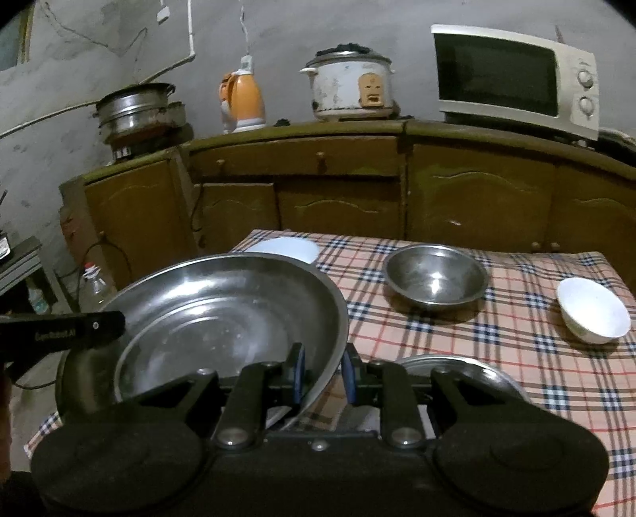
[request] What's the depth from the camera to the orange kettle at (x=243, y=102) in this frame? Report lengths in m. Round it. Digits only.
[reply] 0.86
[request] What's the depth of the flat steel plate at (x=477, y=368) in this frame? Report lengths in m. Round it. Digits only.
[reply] 0.29
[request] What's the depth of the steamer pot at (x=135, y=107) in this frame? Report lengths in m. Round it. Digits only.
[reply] 0.80
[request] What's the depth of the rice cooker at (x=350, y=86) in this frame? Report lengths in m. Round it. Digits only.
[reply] 0.73
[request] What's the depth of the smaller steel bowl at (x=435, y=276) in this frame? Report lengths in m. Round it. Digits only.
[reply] 0.47
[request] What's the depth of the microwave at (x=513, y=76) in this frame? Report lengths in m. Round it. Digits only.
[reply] 0.47
